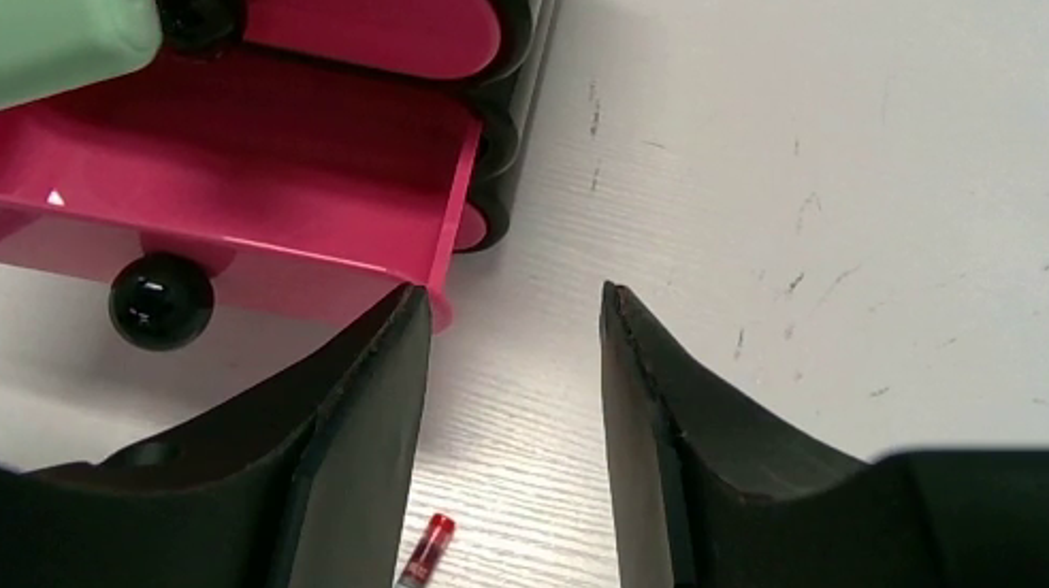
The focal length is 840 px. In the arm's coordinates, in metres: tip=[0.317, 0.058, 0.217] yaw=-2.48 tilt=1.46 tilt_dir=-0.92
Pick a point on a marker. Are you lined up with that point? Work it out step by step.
Marker: pixel (436, 535)
Where the gripper would land if lowered straight down: (483, 544)
Gap right in the picture: about -0.017 m
Gap up in the picture: about 0.002 m
Picture right, in the arm's axes = (cos(yaw), sin(yaw)) = (cos(-2.48), sin(-2.48)) = (-0.789, -0.614)
Picture up, in the arm's axes = (-sin(yaw), cos(yaw)) = (0.614, -0.789)
Move = gap right * picture right + gap up * picture up = -0.017 * (-0.789, -0.614) + 0.002 * (0.614, -0.789) = (0.015, 0.009) m
Goal = tip + move = (0.317, 0.058) + (0.015, 0.009) = (0.332, 0.067) m
Length of the move = sqrt(0.015^2 + 0.009^2) = 0.017 m
Lined up (within 0.02 m)? 0.017 < 0.02, so yes
